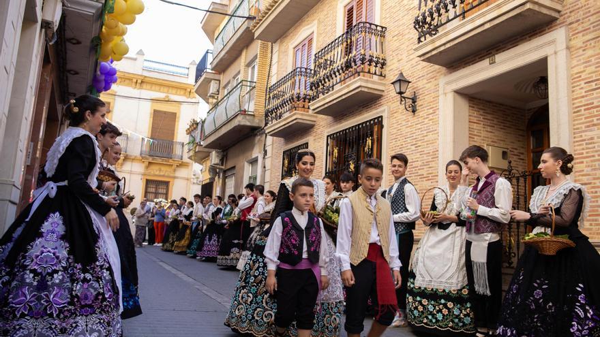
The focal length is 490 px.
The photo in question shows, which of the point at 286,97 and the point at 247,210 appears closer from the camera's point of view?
the point at 247,210

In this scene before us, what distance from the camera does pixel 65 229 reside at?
3543mm

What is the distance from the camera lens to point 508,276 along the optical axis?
24.9 feet

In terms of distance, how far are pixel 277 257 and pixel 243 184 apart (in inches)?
595

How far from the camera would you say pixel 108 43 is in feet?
28.5

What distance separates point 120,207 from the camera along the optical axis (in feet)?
16.6

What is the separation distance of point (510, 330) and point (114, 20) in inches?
290

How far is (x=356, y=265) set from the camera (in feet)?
13.6

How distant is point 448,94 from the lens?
889 centimetres

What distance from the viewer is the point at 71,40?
851 cm

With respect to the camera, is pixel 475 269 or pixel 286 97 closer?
pixel 475 269

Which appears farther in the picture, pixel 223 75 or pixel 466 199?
pixel 223 75

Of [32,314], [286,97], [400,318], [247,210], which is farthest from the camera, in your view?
[286,97]

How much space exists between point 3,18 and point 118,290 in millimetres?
2505

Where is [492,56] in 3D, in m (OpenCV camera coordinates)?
(3.17, -1.84, 8.09)

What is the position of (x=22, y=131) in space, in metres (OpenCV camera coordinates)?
(-3.15, -0.42, 5.57)

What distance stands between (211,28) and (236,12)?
623 centimetres

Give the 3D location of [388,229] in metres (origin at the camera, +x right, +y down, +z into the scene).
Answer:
(0.80, 0.55, 4.40)

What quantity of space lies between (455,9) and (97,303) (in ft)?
23.9

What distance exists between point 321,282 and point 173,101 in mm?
32305

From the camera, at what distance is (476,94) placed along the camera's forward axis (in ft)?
29.4

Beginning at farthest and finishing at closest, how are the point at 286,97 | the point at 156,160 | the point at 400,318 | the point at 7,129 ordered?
the point at 156,160 → the point at 286,97 → the point at 400,318 → the point at 7,129

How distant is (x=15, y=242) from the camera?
3.41 meters
